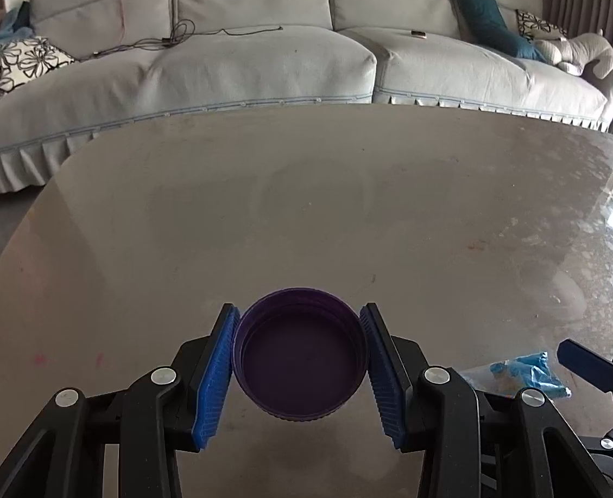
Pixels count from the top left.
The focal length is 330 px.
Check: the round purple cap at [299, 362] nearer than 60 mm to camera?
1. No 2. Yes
1
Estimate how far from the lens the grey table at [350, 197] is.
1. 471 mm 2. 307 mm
2
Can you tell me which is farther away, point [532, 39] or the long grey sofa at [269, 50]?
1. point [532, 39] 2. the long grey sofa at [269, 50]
1
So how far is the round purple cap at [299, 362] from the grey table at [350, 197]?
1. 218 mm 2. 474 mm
1
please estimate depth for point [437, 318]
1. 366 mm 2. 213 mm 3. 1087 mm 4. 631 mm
2
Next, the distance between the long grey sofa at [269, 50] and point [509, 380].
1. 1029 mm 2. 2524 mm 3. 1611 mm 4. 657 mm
1
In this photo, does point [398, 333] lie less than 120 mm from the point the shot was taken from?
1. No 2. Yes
1
